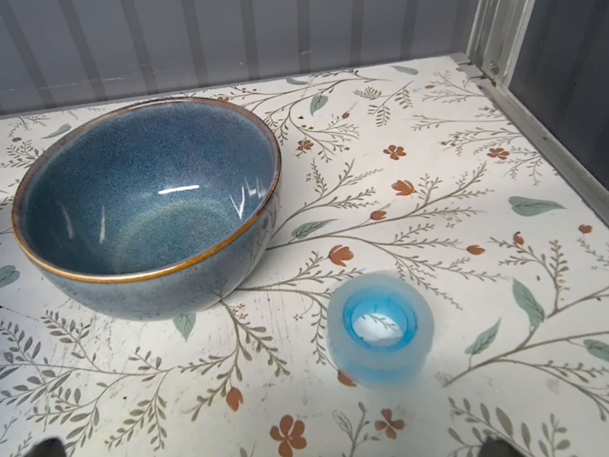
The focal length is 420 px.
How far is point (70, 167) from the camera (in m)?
0.251
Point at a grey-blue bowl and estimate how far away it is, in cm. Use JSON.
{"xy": [146, 210], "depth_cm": 28.5}
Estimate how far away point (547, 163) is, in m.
0.297
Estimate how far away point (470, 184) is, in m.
0.290
